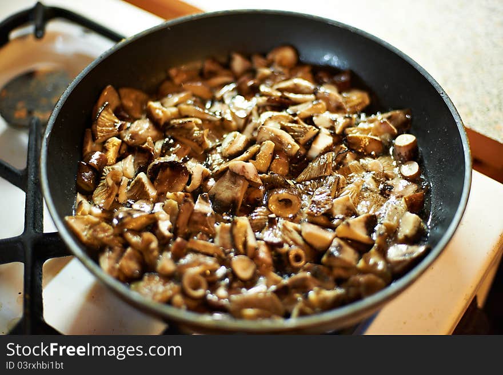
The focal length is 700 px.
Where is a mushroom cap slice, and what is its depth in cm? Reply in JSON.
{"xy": [358, 228], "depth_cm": 42.9}
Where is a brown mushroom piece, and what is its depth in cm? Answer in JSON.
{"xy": [255, 303], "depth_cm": 39.1}
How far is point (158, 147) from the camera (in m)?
0.491
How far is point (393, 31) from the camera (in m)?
0.590
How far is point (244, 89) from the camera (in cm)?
52.8
